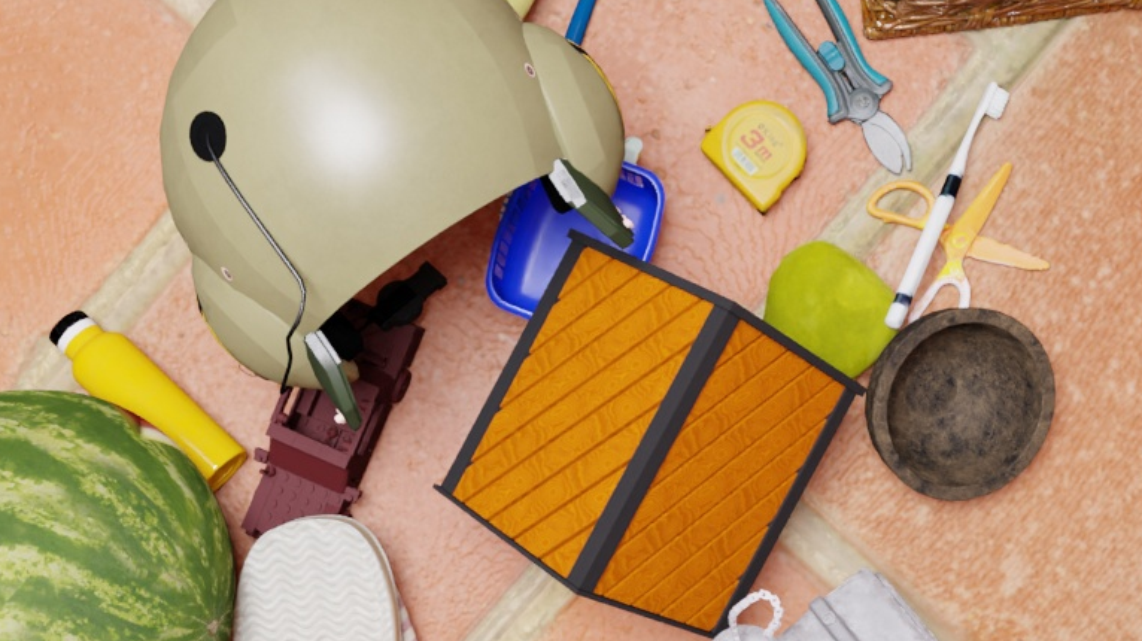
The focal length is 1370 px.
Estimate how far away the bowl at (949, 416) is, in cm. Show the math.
Opposite edges: (960, 307), (960, 500)
True size across the line of sight: about 12.2 cm
Apparent size = 500 - 307 = 193 px
Distance = focal length * true size / apparent size = 1370 * 12.2 / 193 = 86.6 cm
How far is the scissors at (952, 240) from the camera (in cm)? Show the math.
Opposite edges: (872, 217), (1011, 164)
True size across the line of sight: about 9.7 cm
Apparent size = sqrt((1011 - 872)^2 + (217 - 164)^2) = 149 px
Distance = focal length * true size / apparent size = 1370 * 9.7 / 149 = 89.2 cm
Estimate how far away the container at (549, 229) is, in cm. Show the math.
Opposite edges: (485, 277), (664, 191)
True size across the line of sight: about 12.8 cm
Apparent size = sqrt((664 - 485)^2 + (277 - 191)^2) = 199 px
Distance = focal length * true size / apparent size = 1370 * 12.8 / 199 = 88.1 cm
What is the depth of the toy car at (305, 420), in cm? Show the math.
Opposite edges: (366, 322), (274, 527)
True size across the line of sight: about 14.4 cm
Apparent size = sqrt((366 - 274)^2 + (527 - 322)^2) = 225 px
Distance = focal length * true size / apparent size = 1370 * 14.4 / 225 = 87.7 cm
